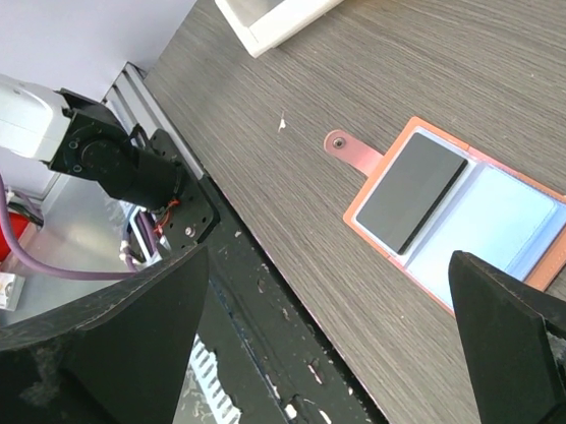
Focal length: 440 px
the spot at pixel (312, 218) further than 90 centimeters from cam
No
The spot at pixel (178, 321) and the spot at pixel (263, 171): which of them is farther from the lens?
The spot at pixel (263, 171) is more distant.
At what distance from the camera does the spot at pixel (278, 194) appear?
43.3 centimeters or so.
In the actual world, the spot at pixel (234, 249) is how far from the spot at pixel (178, 321)?
approx 32.5 centimeters
the spot at pixel (234, 249) further from lens than the spot at pixel (23, 235)
No
